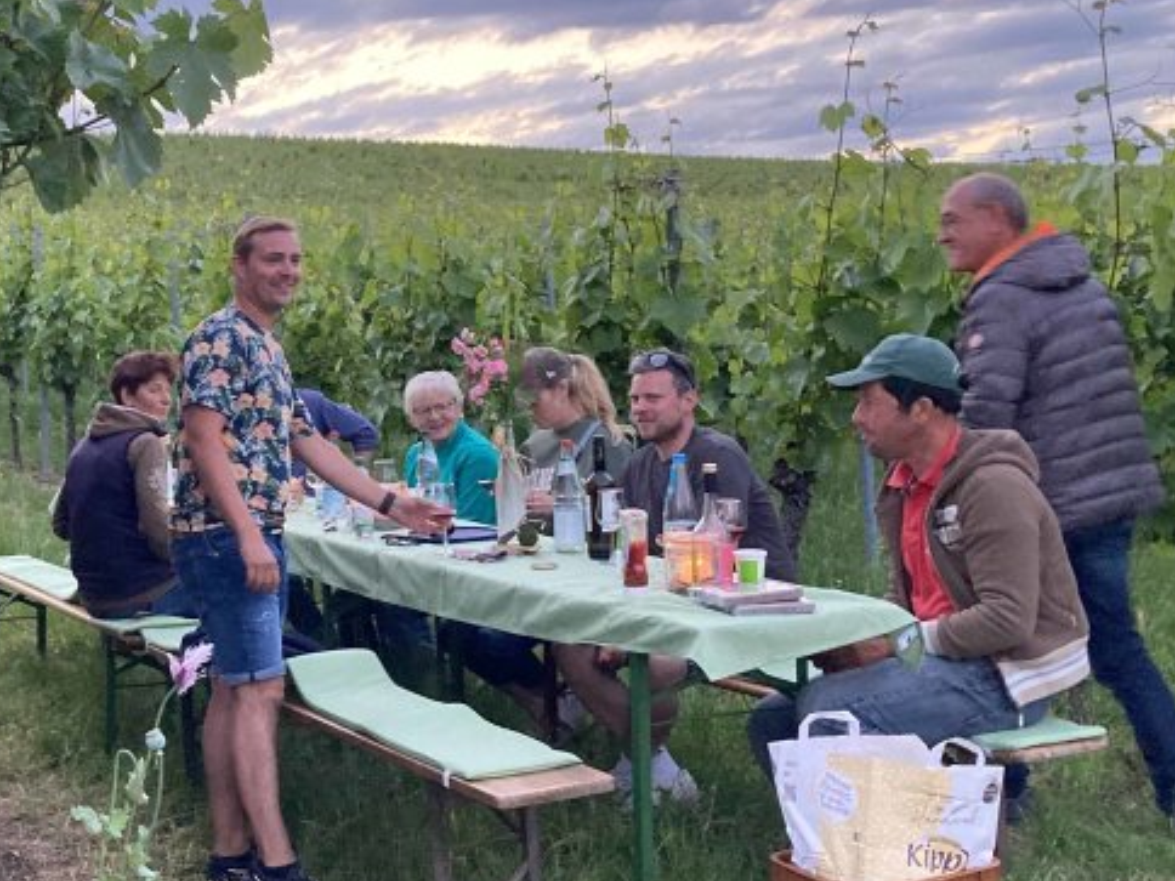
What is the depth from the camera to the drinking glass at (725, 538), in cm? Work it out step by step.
Opposite edges: (722, 497), (722, 584)
True span parallel to the image plane: about 22.9 cm
Apparent span = 584 - 497 = 87 px
Focal length: about 1790 px
Depth = focal length * true span / apparent span = 1790 * 22.9 / 87 = 471.2 cm
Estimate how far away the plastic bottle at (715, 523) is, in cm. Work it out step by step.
Opposite edges: (717, 466), (713, 583)
True span parallel to the image plane: about 30.6 cm
Apparent span = sqrt((717 - 713)^2 + (583 - 466)^2) = 117 px
Depth = focal length * true span / apparent span = 1790 * 30.6 / 117 = 468.2 cm
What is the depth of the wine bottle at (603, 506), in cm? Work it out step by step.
Opposite edges: (603, 436), (602, 560)
True span parallel to the image plane: about 36.3 cm
Apparent span = sqrt((603 - 602)^2 + (560 - 436)^2) = 124 px
Depth = focal length * true span / apparent span = 1790 * 36.3 / 124 = 524.0 cm
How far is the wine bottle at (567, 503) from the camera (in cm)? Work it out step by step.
Opposite edges: (566, 440), (570, 553)
True span parallel to the image plane: about 34.5 cm
Apparent span = sqrt((570 - 566)^2 + (553 - 440)^2) = 113 px
Depth = focal length * true span / apparent span = 1790 * 34.5 / 113 = 546.5 cm
